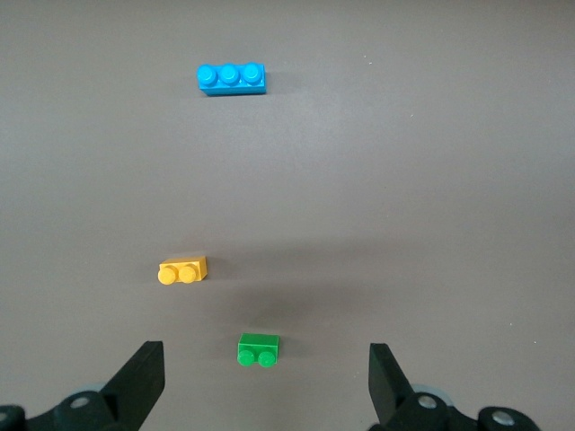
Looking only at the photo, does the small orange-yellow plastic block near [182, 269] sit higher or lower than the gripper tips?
higher
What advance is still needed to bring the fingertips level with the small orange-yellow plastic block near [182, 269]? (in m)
roughly 0.342 m
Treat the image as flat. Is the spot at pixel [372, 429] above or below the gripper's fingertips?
below
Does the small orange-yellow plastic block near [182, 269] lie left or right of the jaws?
left
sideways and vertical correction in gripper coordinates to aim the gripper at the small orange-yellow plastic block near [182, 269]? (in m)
left by 0.148 m; down by 0.042 m
